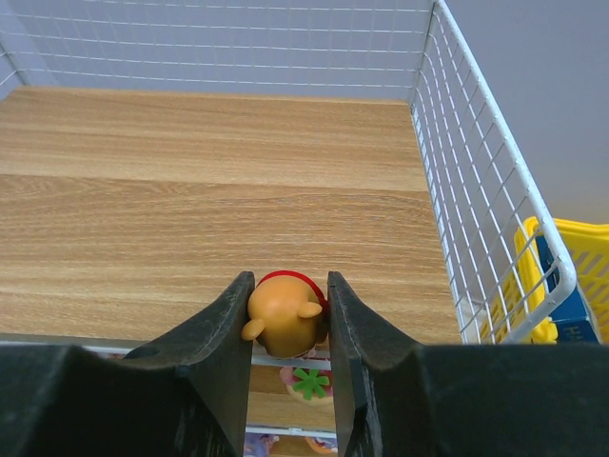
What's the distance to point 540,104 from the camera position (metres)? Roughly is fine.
About 0.37 m.
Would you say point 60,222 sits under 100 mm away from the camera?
No.
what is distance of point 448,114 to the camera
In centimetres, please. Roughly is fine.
It's about 19 cm away.
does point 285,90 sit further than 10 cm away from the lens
Yes.
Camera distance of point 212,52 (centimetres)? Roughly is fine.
About 25 cm.
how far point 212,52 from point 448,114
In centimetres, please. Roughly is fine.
Straight line: 16 cm.
